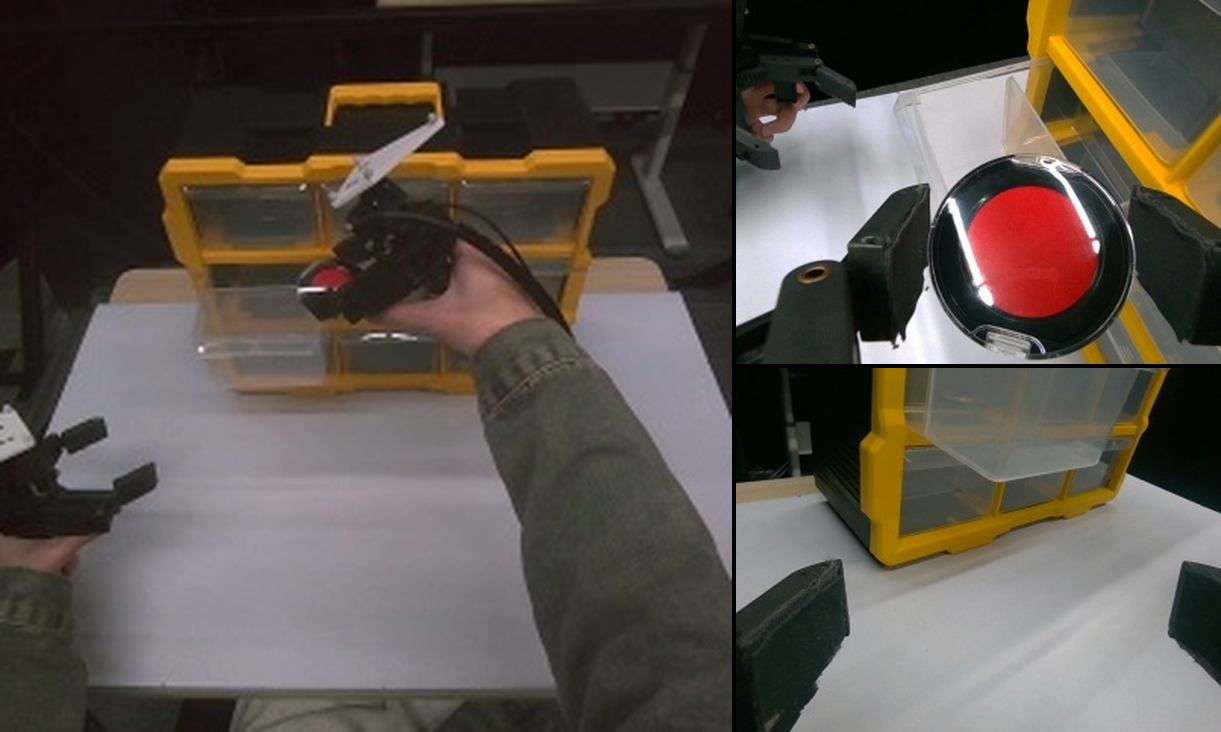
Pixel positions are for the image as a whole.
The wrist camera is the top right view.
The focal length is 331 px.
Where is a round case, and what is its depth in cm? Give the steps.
Position in the image: (1032, 255)
Endpoints: (932, 231), (1131, 281)
Size in the image = √((1131 − 932)² + (281 − 231)²) = 205 px
Actual size ≈ 5.0 cm
Depth = focal length × actual size ÷ size in the image = 331 × 5.0 ÷ 205 = 8.1 cm
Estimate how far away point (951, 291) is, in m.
0.081
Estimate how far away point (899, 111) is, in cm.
20.1
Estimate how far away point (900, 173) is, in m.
0.406
